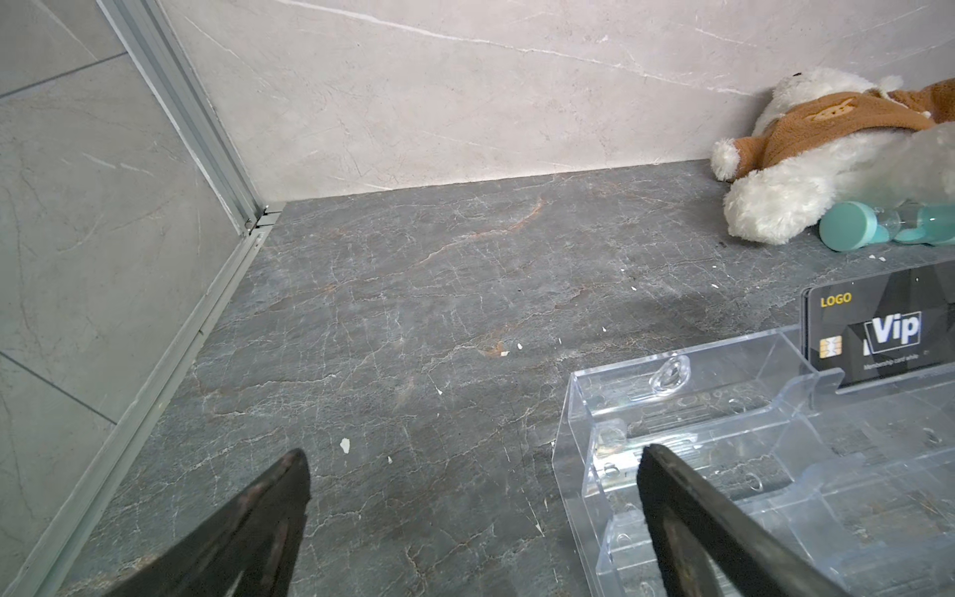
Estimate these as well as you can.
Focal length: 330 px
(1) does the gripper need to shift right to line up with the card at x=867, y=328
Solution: Yes.
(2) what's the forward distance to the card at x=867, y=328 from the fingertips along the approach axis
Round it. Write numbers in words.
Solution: Six centimetres.
